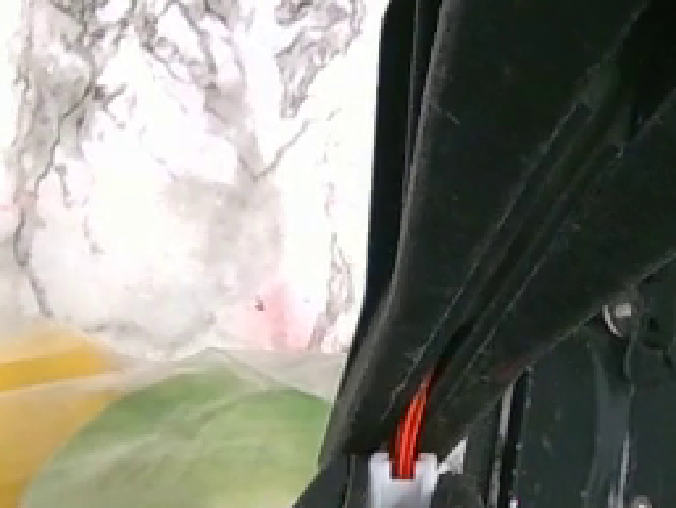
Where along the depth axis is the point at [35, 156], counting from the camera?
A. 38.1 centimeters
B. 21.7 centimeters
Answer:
A
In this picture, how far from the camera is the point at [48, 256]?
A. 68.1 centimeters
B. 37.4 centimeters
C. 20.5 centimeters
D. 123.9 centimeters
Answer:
B
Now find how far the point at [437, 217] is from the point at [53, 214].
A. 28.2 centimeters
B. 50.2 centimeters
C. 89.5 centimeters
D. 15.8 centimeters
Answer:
A
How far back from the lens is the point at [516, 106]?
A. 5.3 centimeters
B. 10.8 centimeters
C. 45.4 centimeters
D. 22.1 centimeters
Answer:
B
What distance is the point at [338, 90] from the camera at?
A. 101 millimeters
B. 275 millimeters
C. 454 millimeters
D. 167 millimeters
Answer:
C
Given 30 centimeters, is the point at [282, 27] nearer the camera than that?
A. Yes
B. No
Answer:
B
